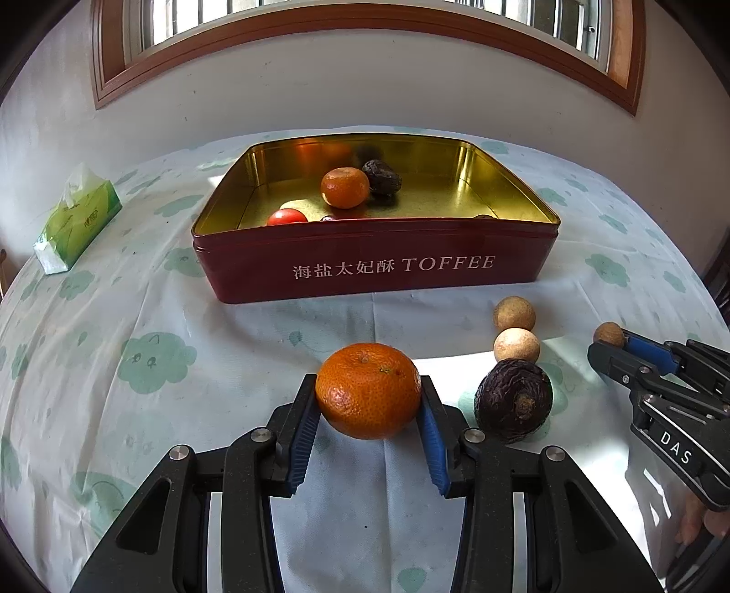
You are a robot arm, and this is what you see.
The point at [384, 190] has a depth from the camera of 9.5 inches.
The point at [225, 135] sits 20.3 inches from the camera.
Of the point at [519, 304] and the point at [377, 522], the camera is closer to the point at [377, 522].
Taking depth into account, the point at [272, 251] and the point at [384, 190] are 5.7 inches apart.
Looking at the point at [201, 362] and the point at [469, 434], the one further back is the point at [201, 362].
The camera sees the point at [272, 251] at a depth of 5.5 inches.
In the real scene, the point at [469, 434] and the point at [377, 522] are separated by 2.2 inches, point to point.
